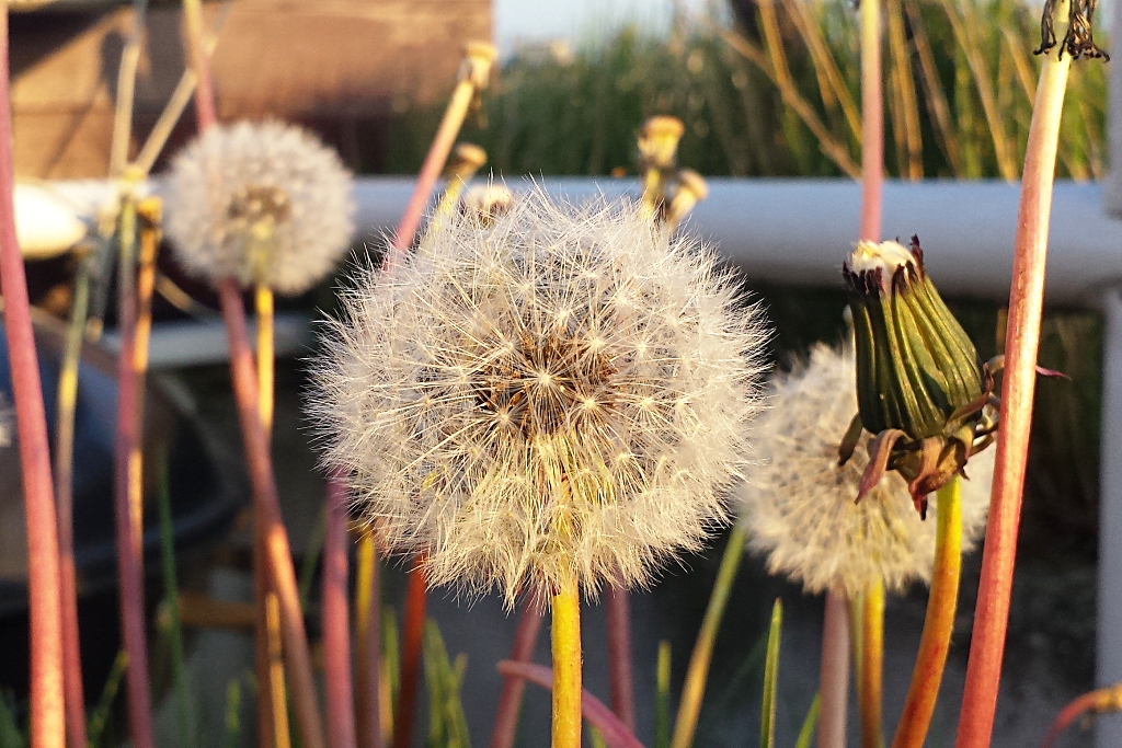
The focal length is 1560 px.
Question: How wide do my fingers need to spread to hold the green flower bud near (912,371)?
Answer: 0.5 inches

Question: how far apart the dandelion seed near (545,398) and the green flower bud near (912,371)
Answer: 1.4 inches

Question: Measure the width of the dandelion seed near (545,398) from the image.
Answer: 1.6 inches

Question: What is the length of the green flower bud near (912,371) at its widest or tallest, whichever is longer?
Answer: 1.0 inches

